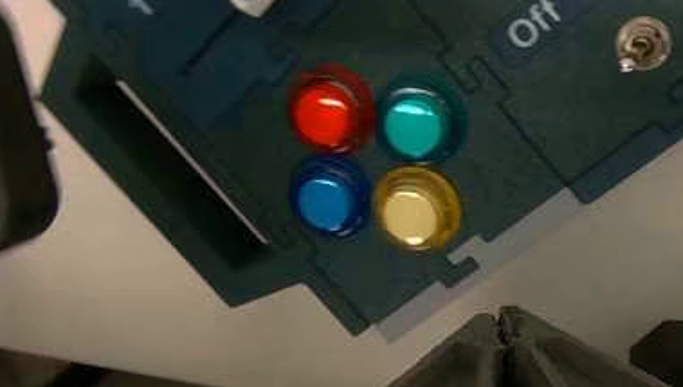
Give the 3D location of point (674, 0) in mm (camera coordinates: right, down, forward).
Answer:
(103, -60, 224)

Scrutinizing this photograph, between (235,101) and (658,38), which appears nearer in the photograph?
(658,38)

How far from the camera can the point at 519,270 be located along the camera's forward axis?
0.371 m

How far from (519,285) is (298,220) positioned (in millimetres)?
132

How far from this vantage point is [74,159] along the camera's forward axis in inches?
17.71

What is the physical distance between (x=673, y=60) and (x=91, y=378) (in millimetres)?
580

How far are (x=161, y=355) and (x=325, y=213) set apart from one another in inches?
9.29

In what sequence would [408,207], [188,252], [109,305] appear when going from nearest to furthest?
[408,207] < [188,252] < [109,305]

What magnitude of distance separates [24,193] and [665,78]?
0.622 feet

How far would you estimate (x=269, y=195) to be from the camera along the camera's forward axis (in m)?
0.304

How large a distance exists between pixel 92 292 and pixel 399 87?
0.943ft

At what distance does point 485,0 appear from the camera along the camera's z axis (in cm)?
24.6

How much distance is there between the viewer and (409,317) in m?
0.302

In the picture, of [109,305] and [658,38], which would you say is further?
[109,305]

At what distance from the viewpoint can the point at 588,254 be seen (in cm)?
35.6

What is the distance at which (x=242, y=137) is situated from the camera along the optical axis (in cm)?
30.0

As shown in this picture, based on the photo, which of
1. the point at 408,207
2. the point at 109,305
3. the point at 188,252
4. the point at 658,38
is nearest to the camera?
the point at 658,38

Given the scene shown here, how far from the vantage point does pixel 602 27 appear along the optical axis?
0.770 feet

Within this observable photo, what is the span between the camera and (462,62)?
0.257 m

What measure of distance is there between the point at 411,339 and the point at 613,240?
0.123m

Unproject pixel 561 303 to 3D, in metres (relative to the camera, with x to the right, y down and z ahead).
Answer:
(0.110, 0.055, 0.369)

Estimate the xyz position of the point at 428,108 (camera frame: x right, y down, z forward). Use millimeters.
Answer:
(30, -29, 258)
